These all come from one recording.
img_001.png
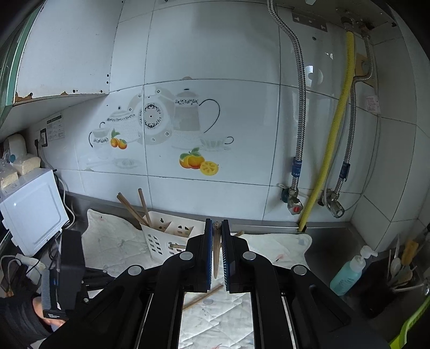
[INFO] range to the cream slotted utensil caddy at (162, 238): 36.0 centimetres
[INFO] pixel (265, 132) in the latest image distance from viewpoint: 35.4 centimetres
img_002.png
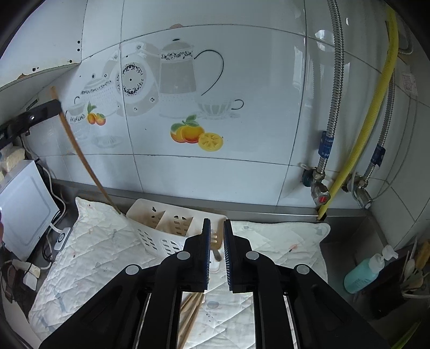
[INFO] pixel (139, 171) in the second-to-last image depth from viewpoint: 43.8 centimetres
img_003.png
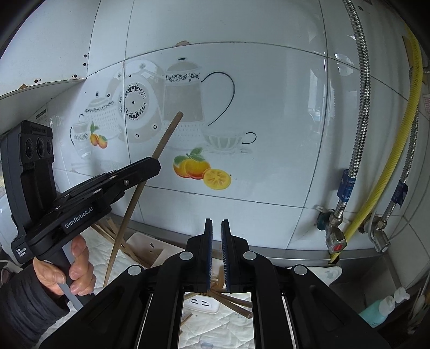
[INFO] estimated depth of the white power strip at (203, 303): 24.7 centimetres
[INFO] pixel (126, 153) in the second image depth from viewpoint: 33.5 centimetres
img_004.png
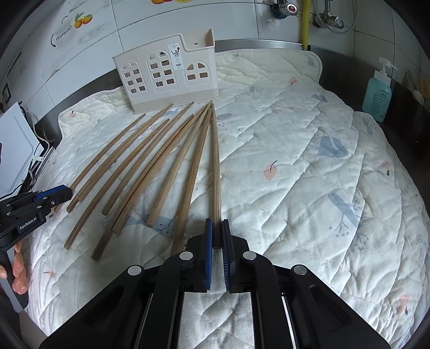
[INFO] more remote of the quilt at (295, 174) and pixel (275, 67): pixel (275, 67)
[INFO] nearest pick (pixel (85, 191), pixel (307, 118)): pixel (85, 191)
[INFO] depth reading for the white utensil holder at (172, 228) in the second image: 33.1 centimetres
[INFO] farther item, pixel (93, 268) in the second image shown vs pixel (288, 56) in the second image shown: pixel (93, 268) in the second image shown
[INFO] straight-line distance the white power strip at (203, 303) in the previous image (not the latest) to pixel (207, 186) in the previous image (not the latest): 22.1 centimetres
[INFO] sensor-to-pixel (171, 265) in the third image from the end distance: 6.4 centimetres
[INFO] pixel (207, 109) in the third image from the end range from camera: 26.3 centimetres
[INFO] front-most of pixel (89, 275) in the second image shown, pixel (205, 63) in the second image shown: pixel (205, 63) in the second image shown
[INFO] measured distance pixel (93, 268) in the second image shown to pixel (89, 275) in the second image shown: 2.5 centimetres
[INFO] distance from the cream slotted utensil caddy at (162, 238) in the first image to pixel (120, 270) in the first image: 18.5 centimetres
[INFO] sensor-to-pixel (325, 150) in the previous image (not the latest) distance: 20.6 centimetres
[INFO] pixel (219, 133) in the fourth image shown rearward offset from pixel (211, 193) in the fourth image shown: 5.7 centimetres
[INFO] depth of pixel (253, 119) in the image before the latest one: 21.4 centimetres
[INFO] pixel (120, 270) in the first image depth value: 36.9 centimetres
